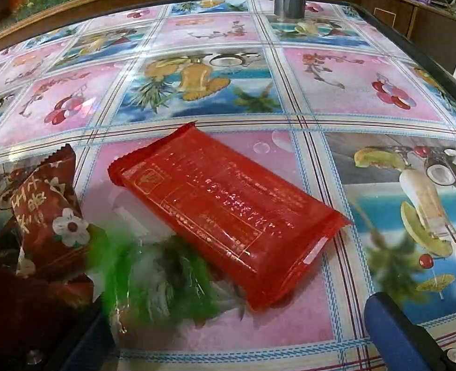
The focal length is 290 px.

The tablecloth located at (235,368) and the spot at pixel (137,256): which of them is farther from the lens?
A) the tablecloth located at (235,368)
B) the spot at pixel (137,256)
B

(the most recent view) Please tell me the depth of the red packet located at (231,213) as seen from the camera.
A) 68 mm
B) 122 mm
B

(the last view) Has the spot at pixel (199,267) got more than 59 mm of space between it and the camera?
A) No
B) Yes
B

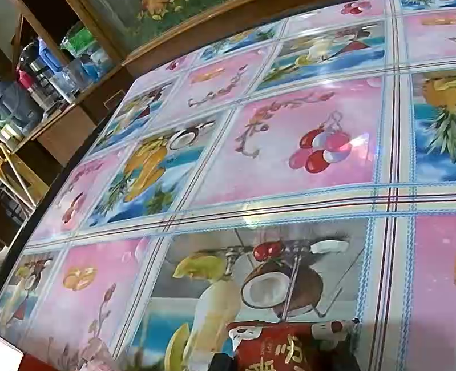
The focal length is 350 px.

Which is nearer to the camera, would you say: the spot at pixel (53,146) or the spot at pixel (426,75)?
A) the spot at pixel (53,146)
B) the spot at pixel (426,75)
B

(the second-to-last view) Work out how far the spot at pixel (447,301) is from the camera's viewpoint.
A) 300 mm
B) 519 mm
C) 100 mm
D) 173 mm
C

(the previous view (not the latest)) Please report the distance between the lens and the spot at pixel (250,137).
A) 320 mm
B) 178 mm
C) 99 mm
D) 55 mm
B

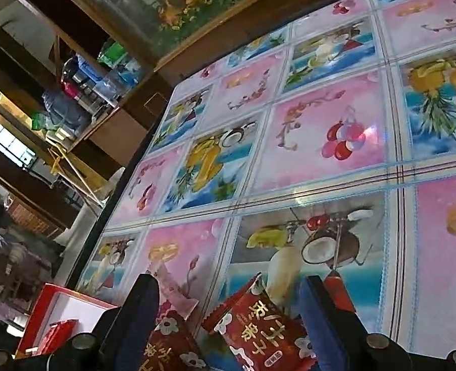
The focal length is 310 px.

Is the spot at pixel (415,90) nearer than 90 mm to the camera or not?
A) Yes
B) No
B

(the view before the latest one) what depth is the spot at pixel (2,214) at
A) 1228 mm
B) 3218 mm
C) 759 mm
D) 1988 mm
B

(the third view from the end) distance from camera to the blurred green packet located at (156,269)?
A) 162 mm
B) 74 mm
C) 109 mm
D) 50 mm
C

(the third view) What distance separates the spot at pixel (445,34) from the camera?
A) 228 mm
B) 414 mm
A

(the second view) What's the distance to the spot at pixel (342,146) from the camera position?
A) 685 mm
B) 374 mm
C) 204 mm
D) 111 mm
C

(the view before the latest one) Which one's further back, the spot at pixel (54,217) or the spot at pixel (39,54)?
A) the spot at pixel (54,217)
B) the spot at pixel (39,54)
B

